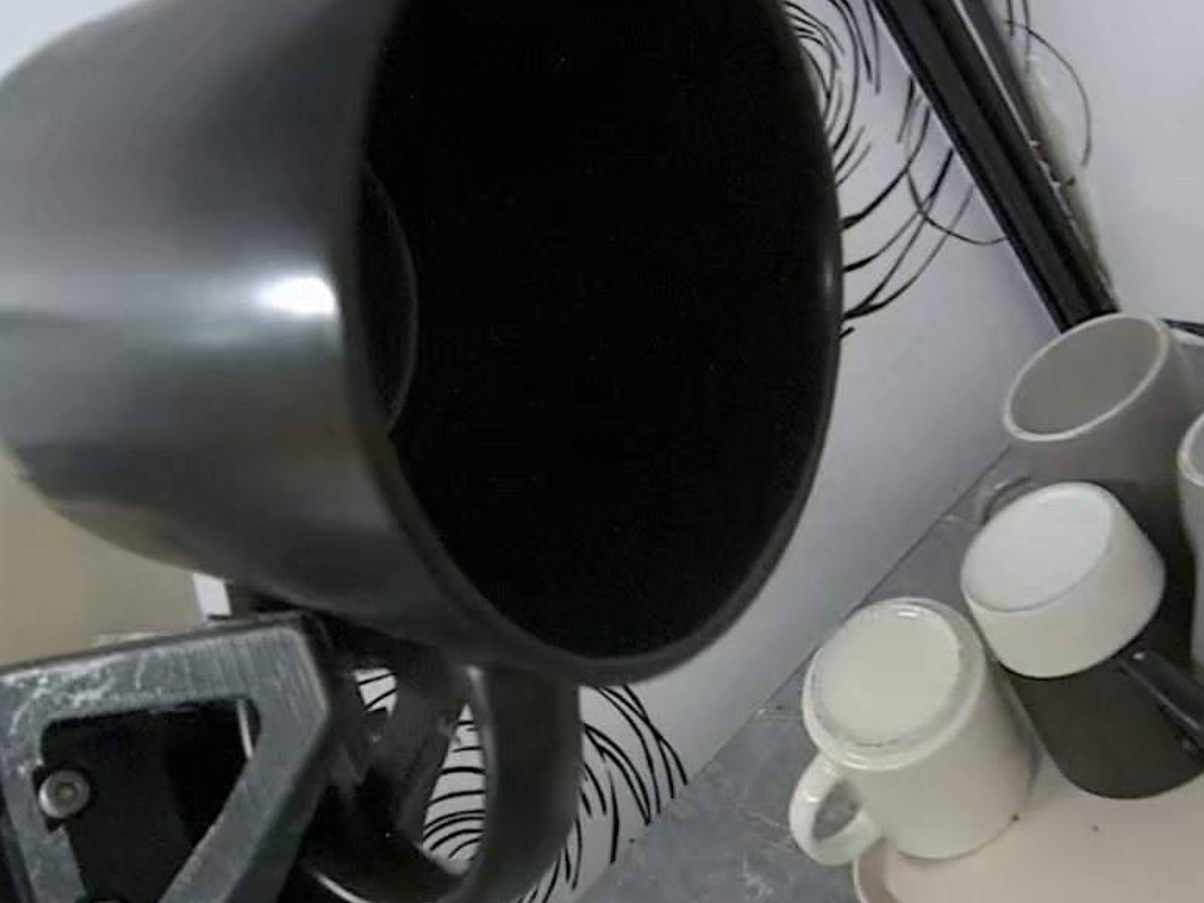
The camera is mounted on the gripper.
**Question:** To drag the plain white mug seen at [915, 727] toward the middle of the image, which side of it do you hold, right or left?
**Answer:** Left.

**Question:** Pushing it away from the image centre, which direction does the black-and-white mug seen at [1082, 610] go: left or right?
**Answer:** Right.

